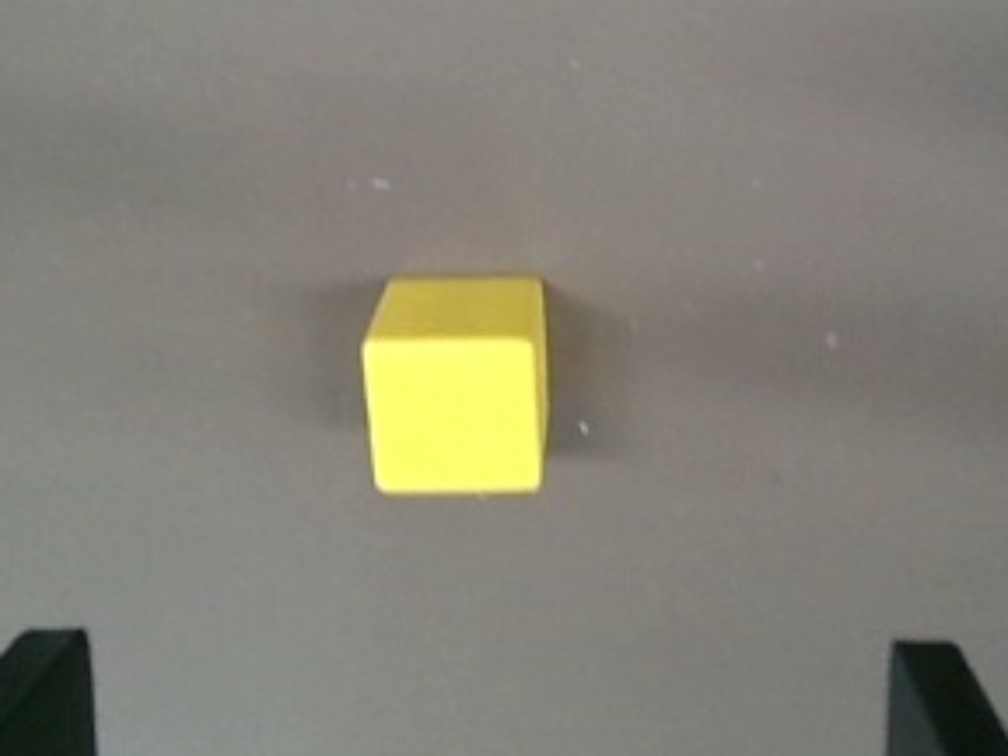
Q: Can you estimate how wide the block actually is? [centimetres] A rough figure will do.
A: approximately 5 cm
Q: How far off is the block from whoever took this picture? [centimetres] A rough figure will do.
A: approximately 39 cm
